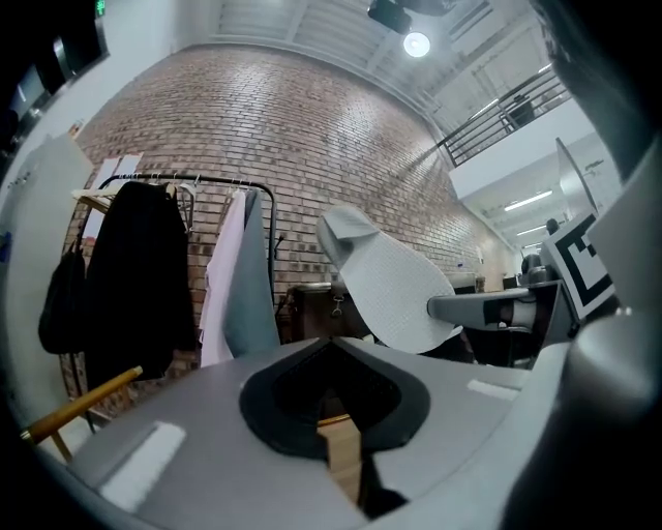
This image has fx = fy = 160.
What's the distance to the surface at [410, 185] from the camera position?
158.7 centimeters
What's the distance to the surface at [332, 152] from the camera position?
118.3 centimeters
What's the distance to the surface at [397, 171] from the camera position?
155.0 centimeters
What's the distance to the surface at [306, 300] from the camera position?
48.0 centimeters
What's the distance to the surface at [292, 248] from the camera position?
88.2 centimeters
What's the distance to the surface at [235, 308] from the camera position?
31.8 centimeters
